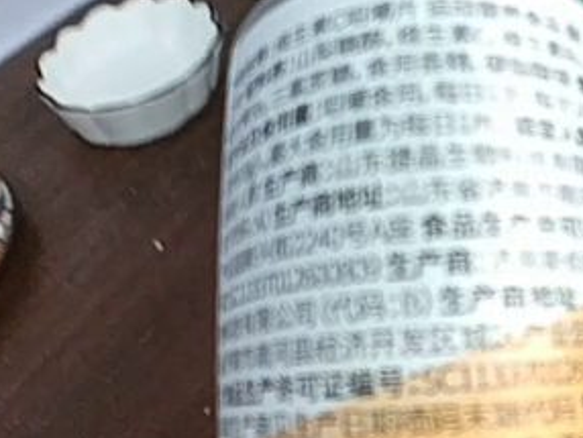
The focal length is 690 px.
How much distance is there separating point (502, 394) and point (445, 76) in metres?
0.029

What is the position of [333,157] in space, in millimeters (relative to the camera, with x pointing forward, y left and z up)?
(63, -4, 6)

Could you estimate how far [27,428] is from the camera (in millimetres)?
338

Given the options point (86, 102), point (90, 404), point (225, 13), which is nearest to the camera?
point (90, 404)

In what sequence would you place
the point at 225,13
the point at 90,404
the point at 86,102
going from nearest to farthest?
the point at 90,404 < the point at 86,102 < the point at 225,13

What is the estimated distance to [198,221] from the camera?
414 millimetres

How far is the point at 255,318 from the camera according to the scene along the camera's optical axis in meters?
0.065

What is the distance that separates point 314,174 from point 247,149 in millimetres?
11

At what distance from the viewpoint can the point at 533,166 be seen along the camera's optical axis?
59 millimetres

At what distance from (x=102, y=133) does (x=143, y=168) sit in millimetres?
38

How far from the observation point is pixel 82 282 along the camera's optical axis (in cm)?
39.7

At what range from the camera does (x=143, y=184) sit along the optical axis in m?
0.441

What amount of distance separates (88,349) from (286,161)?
12.94 inches

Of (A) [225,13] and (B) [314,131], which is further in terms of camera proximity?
(A) [225,13]

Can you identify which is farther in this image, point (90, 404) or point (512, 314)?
point (90, 404)

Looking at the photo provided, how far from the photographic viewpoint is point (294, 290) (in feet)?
0.202

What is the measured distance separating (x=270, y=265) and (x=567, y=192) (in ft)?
0.093

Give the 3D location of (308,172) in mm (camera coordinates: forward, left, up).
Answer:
(64, -2, 4)

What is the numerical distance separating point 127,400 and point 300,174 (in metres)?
0.306

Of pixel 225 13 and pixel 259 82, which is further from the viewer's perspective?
pixel 225 13

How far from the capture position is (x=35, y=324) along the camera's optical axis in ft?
1.254

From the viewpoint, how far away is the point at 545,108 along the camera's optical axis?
0.061 metres

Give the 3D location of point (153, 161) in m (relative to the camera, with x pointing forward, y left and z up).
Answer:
(0.454, 0.093, 0.036)
